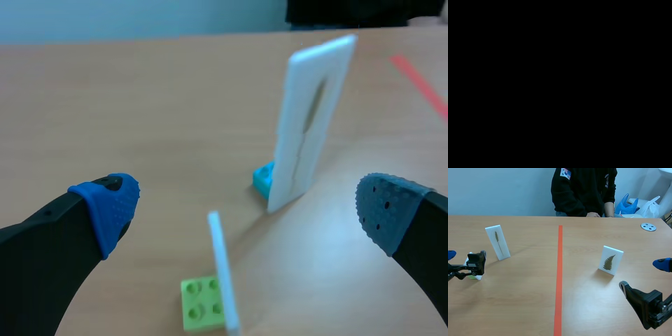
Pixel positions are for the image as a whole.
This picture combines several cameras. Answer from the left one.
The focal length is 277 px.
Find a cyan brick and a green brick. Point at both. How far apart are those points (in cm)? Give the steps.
Cyan brick: at (264, 178), depth ≈ 25.2 cm
Green brick: at (199, 305), depth ≈ 19.9 cm
Gap across the image ≈ 10.6 cm
Depth gap = 25.2 − 19.9 = 5.3 cm
Total distance = √(gap across the image² + depth gap²) = √(10.6² + 5.3²) = 11.9 cm
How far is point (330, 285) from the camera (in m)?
0.21
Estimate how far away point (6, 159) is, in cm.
30.2
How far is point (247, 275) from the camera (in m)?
0.22
